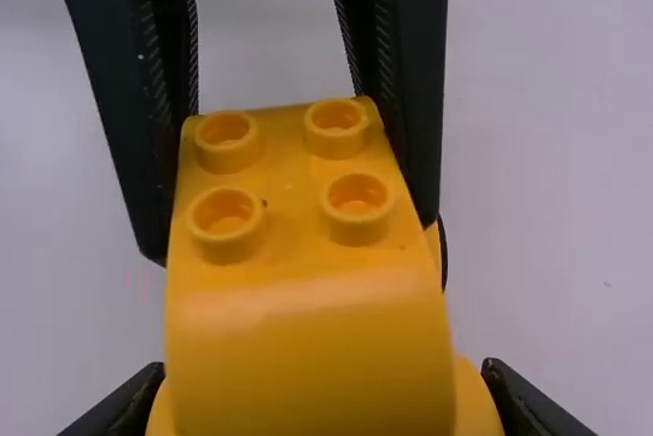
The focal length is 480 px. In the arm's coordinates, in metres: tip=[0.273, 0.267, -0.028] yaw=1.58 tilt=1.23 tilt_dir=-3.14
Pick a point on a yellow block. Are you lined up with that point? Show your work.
Yellow block: pixel (307, 341)
Going straight down, the gripper lands at: (327, 388)
Gap right in the picture ≈ -0.004 m
Gap up in the picture ≈ -0.013 m, after correcting for the viewing angle (in raw pixels, the point is above the landing spot)
Picture right, in the arm's axes = (cos(yaw), sin(yaw)) = (cos(1.58), sin(1.58)) = (-0.009, 1.000)
Picture up, in the arm's axes = (-sin(yaw), cos(yaw)) = (-1.000, -0.009)
Move = gap right × picture right + gap up × picture up = -0.004 × (-0.009, 1.000) + (-0.013) × (-1.000, -0.009) = (0.013, -0.004) m
Goal = tip + move = (0.273, 0.267) + (0.013, -0.004) = (0.286, 0.263) m
Length of the move = √(0.013² + (-0.004)²) = 0.014 m
Lined up (within 0.02 m)? 0.014 < 0.02, so yes
